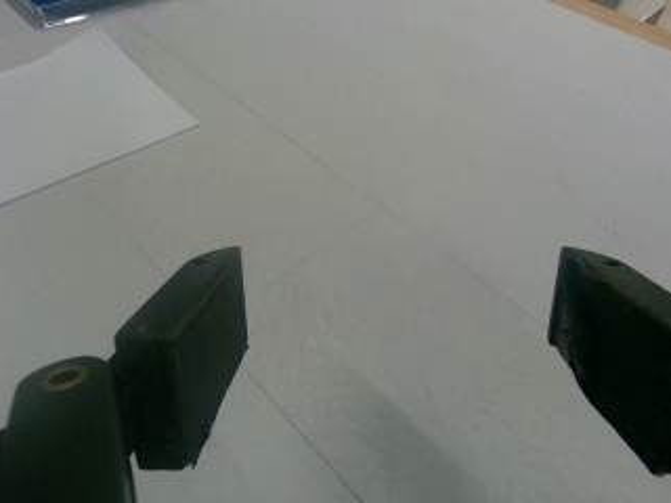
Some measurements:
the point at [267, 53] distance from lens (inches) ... 11.5
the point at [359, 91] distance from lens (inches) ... 10.5
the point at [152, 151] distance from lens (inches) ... 8.7
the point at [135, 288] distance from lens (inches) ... 6.7
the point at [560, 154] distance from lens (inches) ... 9.4
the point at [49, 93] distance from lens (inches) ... 9.7
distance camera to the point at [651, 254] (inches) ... 7.7
